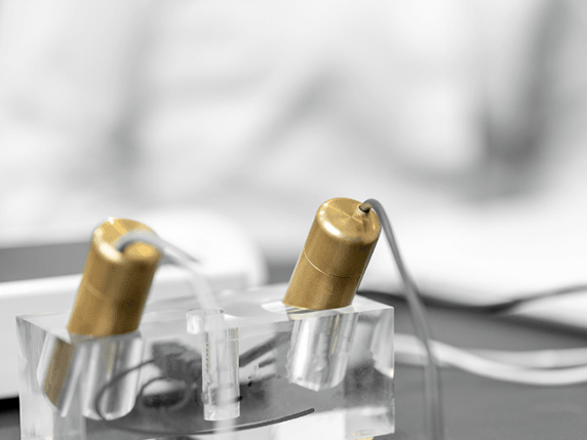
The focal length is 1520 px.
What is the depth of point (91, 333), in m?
0.51
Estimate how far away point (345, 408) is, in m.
0.56
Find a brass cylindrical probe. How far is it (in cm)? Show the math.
Pixel: (107, 295)
Endpoints: (52, 403), (144, 226)
Size in pixels = √((144 - 52)² + (403 - 226)²) = 199 px
True size ≈ 6.7 cm
Distance = focal length · true size / size in pixels = 1520 · 6.7 / 199 = 51.2 cm
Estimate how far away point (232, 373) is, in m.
0.54
